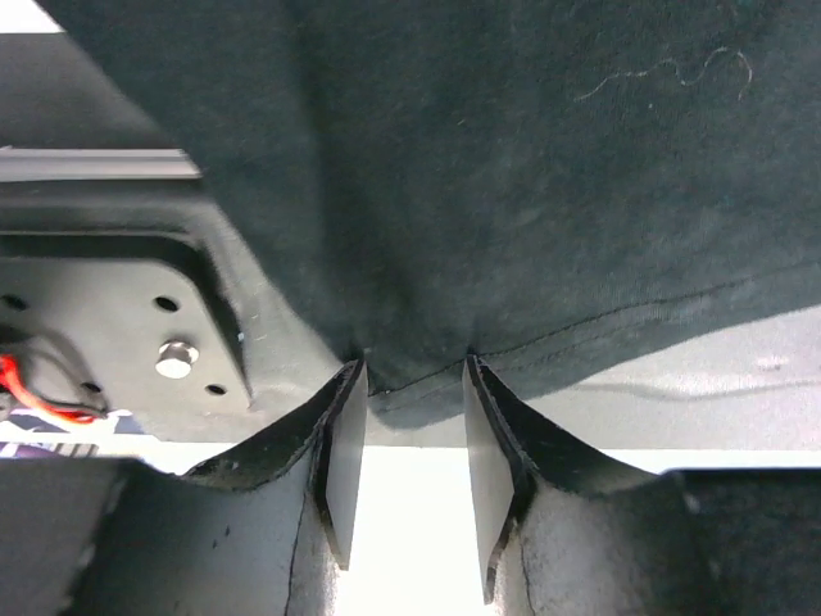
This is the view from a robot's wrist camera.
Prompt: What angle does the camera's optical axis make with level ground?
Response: 44 deg

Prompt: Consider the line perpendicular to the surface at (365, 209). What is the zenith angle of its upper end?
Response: 4 deg

